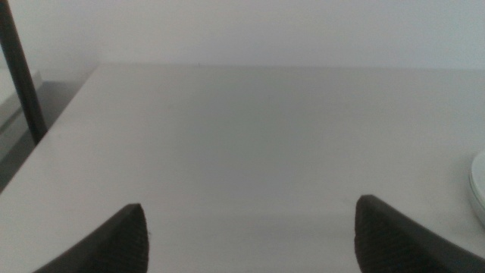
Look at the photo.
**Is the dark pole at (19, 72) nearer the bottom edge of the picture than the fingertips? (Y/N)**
N.

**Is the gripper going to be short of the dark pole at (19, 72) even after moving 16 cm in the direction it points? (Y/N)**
Y.

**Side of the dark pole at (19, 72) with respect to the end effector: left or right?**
Left.

